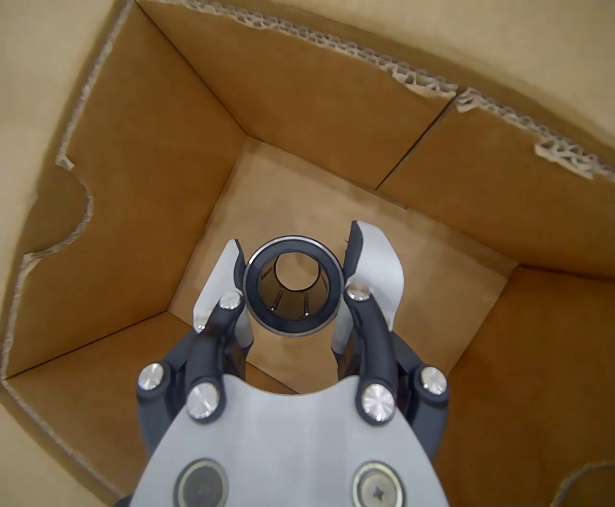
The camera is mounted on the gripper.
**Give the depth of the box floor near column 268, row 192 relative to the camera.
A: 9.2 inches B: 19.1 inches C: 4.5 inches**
A: 9.2 inches

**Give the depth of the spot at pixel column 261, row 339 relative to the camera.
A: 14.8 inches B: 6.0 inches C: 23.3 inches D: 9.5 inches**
D: 9.5 inches

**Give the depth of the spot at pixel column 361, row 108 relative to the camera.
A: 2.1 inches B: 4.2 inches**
B: 4.2 inches

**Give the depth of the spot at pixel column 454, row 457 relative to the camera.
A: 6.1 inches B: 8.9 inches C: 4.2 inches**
A: 6.1 inches

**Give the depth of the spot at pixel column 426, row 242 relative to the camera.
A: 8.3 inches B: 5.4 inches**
A: 8.3 inches

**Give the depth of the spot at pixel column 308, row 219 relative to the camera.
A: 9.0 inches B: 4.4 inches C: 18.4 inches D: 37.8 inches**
A: 9.0 inches

